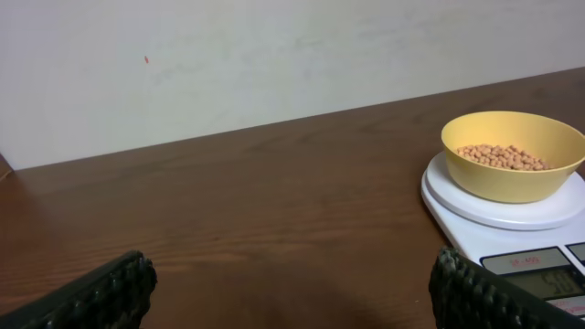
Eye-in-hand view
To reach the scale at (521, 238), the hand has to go right.
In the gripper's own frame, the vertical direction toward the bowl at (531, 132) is down.
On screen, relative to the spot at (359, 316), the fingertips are higher.
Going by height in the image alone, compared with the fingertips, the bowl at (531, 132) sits higher.
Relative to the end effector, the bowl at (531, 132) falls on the right.
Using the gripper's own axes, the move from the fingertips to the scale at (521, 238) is 7.8 inches right, 3.9 inches down and 5.2 inches forward.
